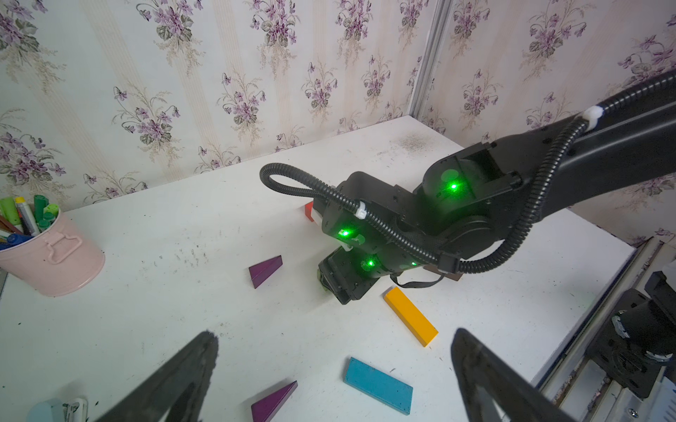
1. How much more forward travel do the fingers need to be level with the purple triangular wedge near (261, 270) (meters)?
It's 0.258 meters.
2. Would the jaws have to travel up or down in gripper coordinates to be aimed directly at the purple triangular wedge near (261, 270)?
For pointing at the purple triangular wedge near (261, 270), the required vertical shift in the gripper's own frame is down.
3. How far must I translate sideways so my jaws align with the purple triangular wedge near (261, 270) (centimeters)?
12.5 centimeters left to line up with the purple triangular wedge near (261, 270).
